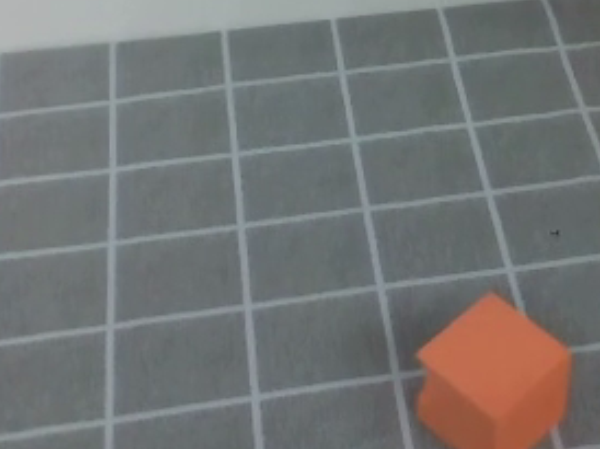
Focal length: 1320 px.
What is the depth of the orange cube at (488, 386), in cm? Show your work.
Real size: about 5.2 cm
Edge pixels: (439, 436), (544, 331)
Size in pixels = sqrt((544 - 439)^2 + (436 - 331)^2) = 148 px
Distance = focal length * real size / size in pixels = 1320 * 5.2 / 148 = 46.4 cm
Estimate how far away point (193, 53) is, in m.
0.604
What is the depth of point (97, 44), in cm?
61.0
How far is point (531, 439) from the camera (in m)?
0.447
